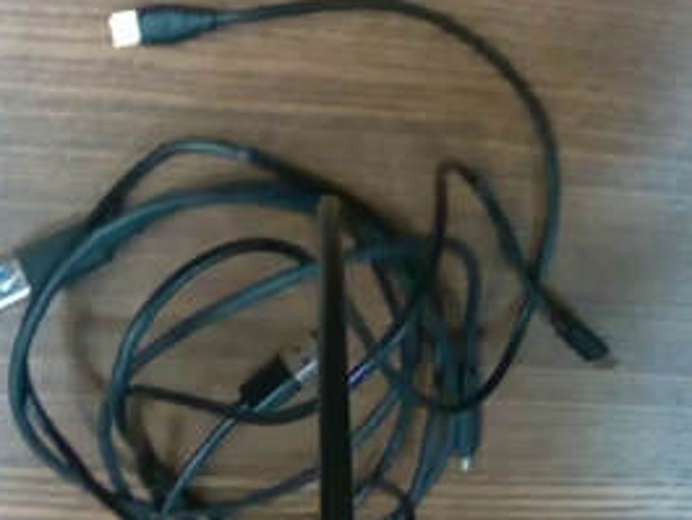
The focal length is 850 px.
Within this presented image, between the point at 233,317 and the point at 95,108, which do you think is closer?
the point at 95,108

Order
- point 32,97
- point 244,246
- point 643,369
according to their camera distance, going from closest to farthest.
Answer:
point 32,97 < point 244,246 < point 643,369

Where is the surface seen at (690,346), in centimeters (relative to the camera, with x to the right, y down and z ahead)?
(12.1, 3.0, 29.5)

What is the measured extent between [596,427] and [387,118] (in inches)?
5.35

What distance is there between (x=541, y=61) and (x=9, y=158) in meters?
0.157

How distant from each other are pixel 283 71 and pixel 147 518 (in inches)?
5.95

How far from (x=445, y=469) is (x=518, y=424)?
30mm

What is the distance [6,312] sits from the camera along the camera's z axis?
25.3 cm

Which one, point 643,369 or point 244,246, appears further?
point 643,369

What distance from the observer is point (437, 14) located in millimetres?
244

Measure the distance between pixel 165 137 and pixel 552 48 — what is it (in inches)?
4.58

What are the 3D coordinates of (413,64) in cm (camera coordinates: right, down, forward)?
(2.0, -5.7, 24.8)

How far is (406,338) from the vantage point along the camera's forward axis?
0.893 feet

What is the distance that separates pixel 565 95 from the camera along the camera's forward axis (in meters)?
0.258

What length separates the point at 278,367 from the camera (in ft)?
0.888

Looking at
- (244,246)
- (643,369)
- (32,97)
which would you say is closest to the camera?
(32,97)

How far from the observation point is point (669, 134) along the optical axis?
26.8 cm

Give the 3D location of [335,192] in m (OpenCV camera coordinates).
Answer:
(-0.003, -0.020, 0.257)

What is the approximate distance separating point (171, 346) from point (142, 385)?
0.057 ft

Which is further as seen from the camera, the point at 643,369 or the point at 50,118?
the point at 643,369

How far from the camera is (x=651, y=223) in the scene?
10.91 inches

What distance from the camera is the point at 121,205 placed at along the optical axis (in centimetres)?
24.8

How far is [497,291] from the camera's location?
0.907ft
